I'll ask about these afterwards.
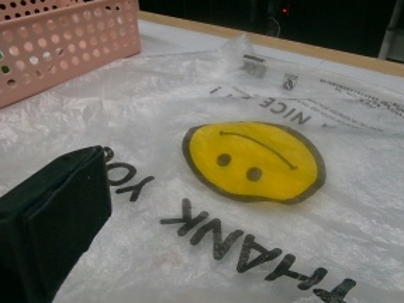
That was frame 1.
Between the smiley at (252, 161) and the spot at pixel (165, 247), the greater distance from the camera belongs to the smiley at (252, 161).
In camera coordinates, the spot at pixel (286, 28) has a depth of 2.024 m.
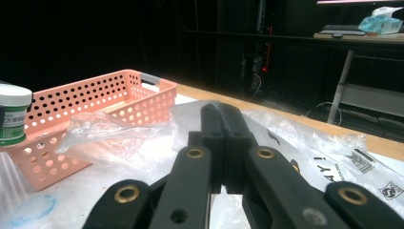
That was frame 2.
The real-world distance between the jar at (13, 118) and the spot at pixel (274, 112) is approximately 0.470 m.
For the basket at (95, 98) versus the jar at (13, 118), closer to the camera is the jar.
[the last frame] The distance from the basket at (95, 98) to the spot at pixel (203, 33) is 0.986 m.
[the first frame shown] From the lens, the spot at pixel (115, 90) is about 0.358 m away.
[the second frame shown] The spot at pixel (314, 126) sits 0.438 m from the camera.
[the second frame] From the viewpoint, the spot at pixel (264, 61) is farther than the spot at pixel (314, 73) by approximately 0.362 m.
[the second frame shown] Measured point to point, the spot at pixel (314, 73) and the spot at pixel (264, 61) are 0.506 m apart.
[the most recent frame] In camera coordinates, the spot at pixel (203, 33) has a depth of 1.324 m.
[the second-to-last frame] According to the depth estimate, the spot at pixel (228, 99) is 0.327 m from the camera.
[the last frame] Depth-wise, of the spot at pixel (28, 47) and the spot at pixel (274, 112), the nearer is the spot at pixel (274, 112).
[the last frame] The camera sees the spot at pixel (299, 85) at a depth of 1.801 m.
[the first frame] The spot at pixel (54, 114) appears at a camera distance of 0.332 m.
